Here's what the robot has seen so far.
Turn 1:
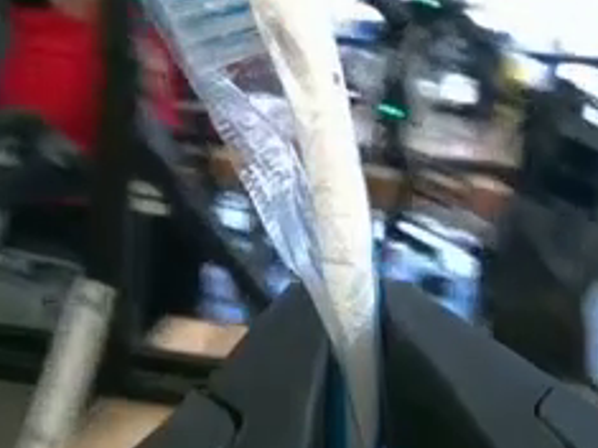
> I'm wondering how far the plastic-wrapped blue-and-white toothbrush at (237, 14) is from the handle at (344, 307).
approximately 1.5 inches
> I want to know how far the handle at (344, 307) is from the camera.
approximately 4.0 inches
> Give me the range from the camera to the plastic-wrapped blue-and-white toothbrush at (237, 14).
approximately 4.0 inches
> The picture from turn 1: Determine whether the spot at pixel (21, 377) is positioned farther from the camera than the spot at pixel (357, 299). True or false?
true
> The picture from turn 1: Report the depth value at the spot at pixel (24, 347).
approximately 30.4 inches
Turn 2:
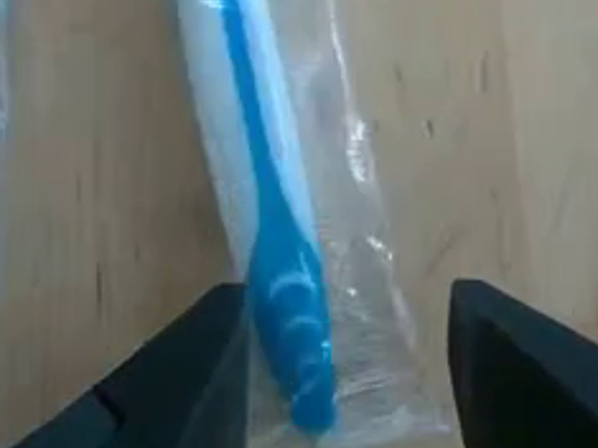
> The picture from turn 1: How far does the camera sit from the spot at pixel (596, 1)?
approximately 162.6 inches
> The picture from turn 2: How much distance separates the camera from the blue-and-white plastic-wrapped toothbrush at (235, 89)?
approximately 4.5 inches
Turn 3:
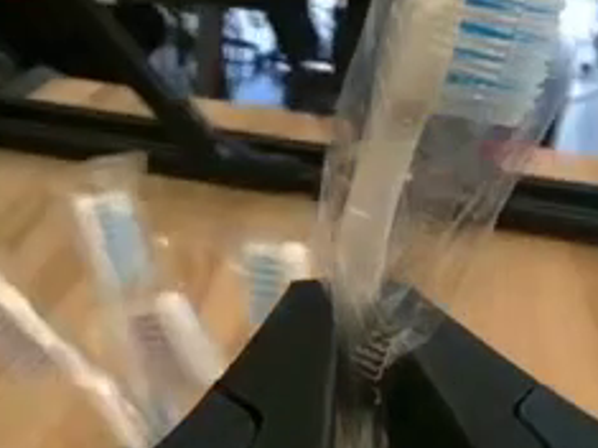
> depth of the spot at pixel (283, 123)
approximately 29.9 inches
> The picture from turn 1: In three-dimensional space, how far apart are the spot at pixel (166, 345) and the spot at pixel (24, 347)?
approximately 5.2 inches
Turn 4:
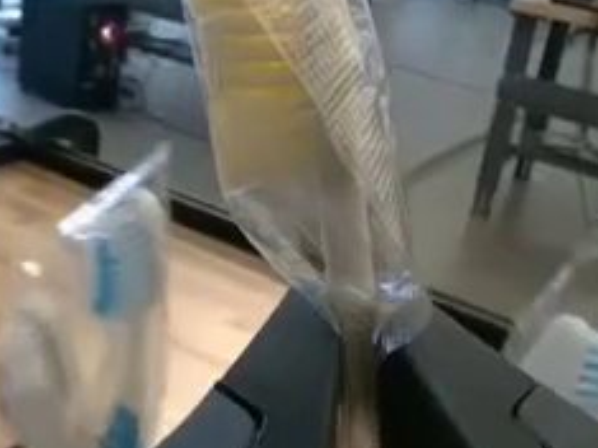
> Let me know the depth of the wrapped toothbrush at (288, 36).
approximately 3.7 inches
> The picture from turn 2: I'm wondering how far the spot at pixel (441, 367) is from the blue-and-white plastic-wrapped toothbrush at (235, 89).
approximately 1.9 inches
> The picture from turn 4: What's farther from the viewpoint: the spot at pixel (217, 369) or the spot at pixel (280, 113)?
the spot at pixel (217, 369)
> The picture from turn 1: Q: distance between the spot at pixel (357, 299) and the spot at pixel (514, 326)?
approximately 23.1 inches
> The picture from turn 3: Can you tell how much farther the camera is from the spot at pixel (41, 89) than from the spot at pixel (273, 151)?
approximately 4.4 inches
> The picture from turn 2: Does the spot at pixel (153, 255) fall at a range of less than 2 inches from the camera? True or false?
false
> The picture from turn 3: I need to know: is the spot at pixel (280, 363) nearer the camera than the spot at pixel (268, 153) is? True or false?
true
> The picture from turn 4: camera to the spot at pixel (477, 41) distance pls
approximately 165.4 inches
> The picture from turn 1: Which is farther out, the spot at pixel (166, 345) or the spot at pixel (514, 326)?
the spot at pixel (166, 345)
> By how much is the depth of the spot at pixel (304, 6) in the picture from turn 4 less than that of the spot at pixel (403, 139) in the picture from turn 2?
1.2 inches
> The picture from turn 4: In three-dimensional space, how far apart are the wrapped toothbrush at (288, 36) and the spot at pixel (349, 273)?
approximately 1.1 inches
